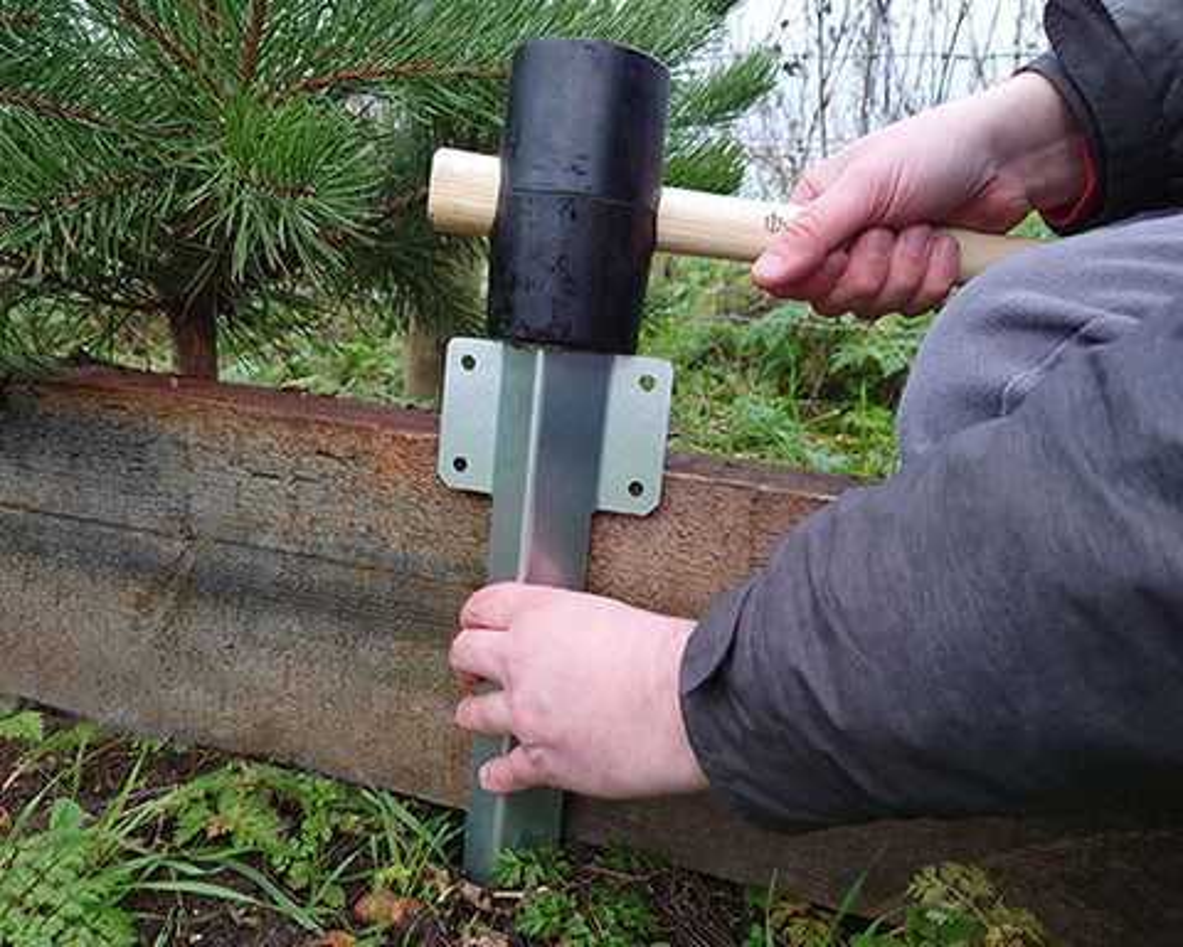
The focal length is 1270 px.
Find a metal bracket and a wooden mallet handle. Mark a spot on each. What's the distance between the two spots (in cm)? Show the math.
Metal bracket: pixel (543, 501), depth ≈ 63.8 cm
Wooden mallet handle: pixel (678, 218), depth ≈ 61.1 cm
Difference across the image ≈ 15.2 cm
Depth difference = 63.8 − 61.1 = 2.7 cm
Total distance = √(difference across the image² + depth difference²) = √(15.2² + 2.7²) = 15.4 cm
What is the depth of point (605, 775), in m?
0.539
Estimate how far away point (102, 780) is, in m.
0.746
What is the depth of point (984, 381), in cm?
51.5
